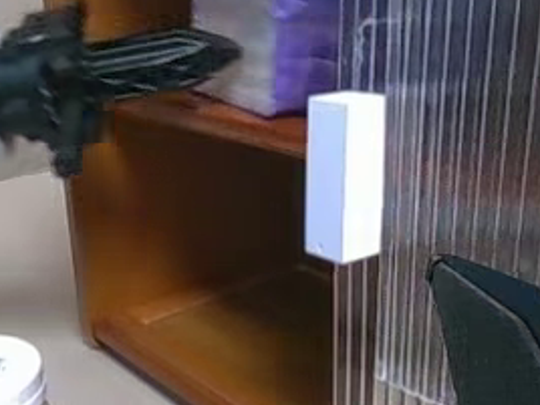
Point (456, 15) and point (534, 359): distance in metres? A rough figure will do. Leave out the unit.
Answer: 0.19
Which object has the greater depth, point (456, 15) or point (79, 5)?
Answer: point (79, 5)
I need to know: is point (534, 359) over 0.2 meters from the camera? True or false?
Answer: False.
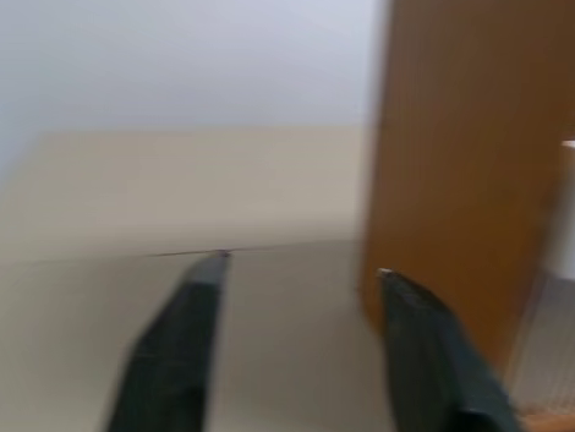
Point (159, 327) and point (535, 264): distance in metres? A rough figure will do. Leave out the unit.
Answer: 0.15
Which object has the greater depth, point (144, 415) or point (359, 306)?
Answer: point (359, 306)
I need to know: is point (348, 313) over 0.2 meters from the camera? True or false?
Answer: True.
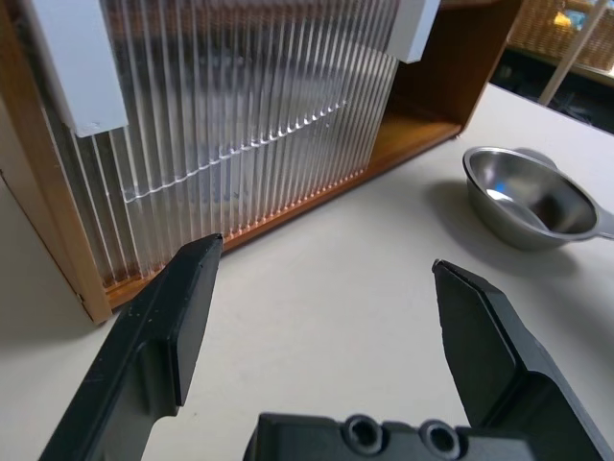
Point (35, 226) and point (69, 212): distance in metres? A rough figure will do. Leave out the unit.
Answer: 0.11
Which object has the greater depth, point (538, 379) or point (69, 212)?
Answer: point (69, 212)
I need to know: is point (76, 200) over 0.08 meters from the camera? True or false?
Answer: True.
